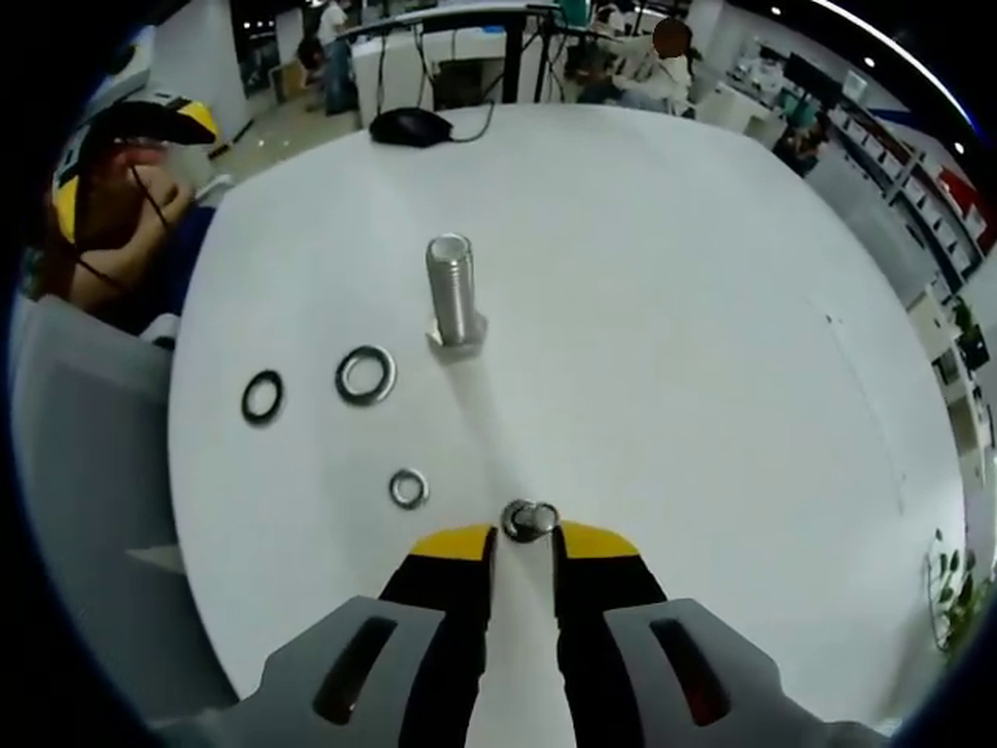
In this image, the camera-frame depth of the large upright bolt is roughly 13.8 centimeters.
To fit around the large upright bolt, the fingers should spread 1.9 centimeters.
